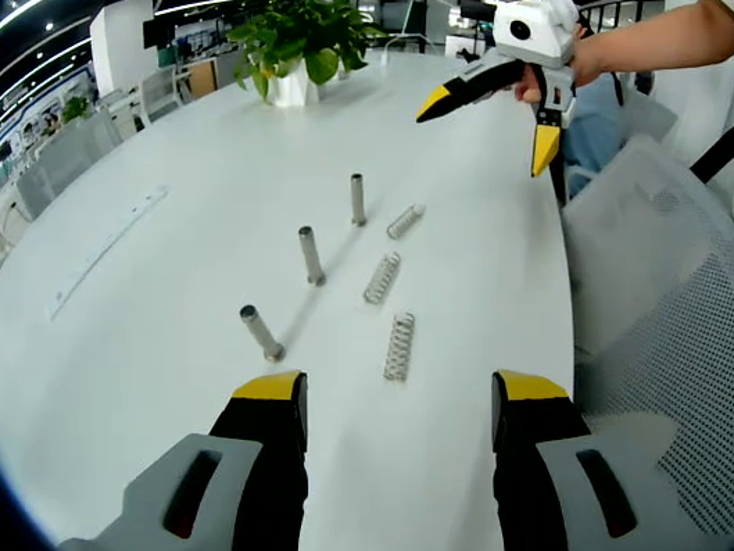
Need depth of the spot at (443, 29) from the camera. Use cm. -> 386.0 cm
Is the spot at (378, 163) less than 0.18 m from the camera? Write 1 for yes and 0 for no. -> 0
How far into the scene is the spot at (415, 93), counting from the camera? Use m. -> 0.667 m
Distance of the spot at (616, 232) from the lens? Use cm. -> 22.8 cm
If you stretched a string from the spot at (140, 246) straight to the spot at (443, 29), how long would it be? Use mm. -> 5904 mm
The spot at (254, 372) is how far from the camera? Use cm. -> 20.4 cm
